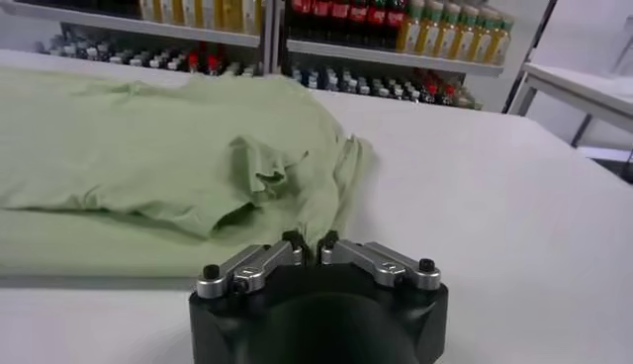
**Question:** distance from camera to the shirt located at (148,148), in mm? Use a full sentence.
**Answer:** The distance from the camera to the shirt located at (148,148) is 308 mm.

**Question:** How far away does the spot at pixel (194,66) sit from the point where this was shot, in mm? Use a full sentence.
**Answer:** The spot at pixel (194,66) is at a depth of 1267 mm.

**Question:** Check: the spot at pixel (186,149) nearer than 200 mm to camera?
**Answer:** no

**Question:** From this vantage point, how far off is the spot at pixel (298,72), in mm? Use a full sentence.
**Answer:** In camera coordinates, the spot at pixel (298,72) has a depth of 1422 mm.

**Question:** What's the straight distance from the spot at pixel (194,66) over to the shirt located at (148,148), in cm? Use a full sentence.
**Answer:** The actual distance between the spot at pixel (194,66) and the shirt located at (148,148) is close to 110.0 cm.

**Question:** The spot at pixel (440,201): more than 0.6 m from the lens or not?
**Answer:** no

